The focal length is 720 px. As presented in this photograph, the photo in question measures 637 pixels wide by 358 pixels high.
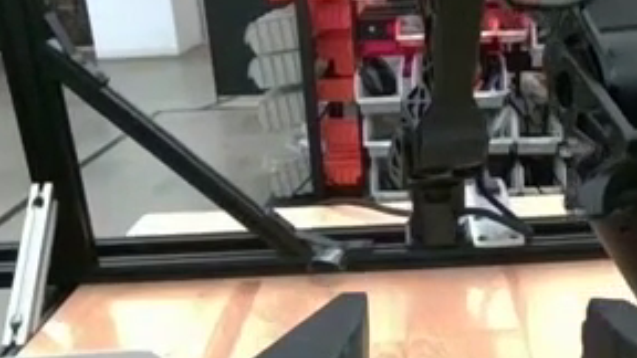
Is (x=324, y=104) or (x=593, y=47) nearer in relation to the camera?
(x=593, y=47)

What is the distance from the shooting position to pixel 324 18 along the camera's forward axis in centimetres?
254.9

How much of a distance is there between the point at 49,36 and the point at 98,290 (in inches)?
9.43

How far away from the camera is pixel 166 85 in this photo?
4888mm

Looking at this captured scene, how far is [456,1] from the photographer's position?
0.556 metres

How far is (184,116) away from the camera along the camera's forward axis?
402.5cm

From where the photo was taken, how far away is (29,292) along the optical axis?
65.7cm

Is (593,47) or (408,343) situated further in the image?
(408,343)

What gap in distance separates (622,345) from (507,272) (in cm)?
59.0

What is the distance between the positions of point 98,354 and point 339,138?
7.452 ft

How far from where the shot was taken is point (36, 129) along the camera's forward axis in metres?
0.681

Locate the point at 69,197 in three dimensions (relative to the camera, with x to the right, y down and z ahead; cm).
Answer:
(-23.1, 1.8, 70.4)

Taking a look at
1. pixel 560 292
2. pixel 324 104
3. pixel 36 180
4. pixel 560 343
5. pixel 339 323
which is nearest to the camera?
pixel 339 323

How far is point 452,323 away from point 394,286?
0.286ft

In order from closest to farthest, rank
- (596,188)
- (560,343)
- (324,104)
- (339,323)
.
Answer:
(339,323) → (596,188) → (560,343) → (324,104)

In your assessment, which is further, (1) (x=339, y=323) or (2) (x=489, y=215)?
(2) (x=489, y=215)

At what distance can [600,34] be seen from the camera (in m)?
0.314

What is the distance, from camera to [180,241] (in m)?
0.759

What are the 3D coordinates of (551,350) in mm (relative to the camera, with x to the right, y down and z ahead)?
(179, 131, 526)

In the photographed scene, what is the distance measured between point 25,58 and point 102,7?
4979mm

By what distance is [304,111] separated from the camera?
2767 mm

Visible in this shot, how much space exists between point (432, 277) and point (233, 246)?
0.207m

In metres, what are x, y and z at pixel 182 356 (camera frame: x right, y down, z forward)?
(-0.106, 0.141, 0.578)
